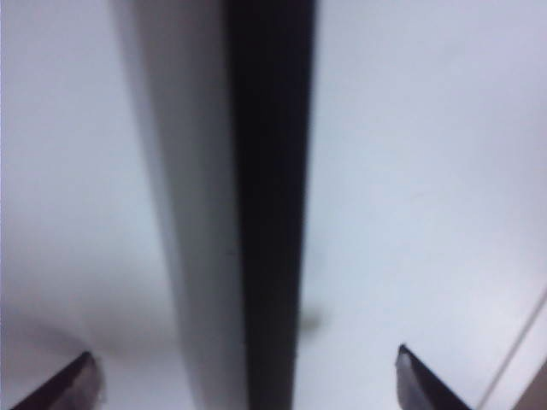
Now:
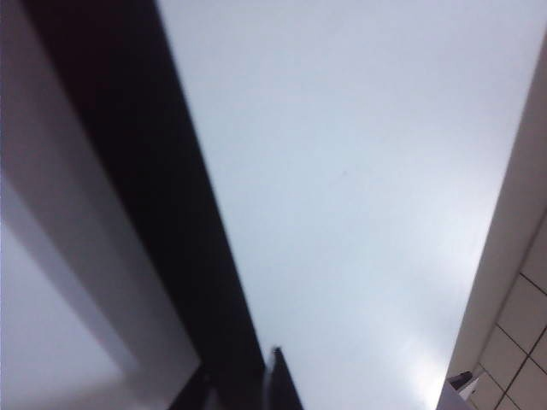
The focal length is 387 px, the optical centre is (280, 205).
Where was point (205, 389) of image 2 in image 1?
on the gripper
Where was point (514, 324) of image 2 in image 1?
out of view
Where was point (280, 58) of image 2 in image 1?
out of view
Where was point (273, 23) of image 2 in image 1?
out of view
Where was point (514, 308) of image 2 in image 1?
out of view
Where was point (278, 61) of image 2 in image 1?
out of view
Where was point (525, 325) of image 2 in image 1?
out of view
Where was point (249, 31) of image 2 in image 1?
out of view
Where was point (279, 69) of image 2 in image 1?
out of view
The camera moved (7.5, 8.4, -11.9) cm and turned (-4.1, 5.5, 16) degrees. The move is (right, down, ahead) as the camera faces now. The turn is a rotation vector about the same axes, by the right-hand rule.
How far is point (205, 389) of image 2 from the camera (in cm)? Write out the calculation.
Match in image 1: it moves with the camera, so can't triangulate
Depth: about 8.0 cm
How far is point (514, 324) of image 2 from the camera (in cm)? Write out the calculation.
Match in image 1: out of view, so can't triangulate
Depth: about 215.9 cm
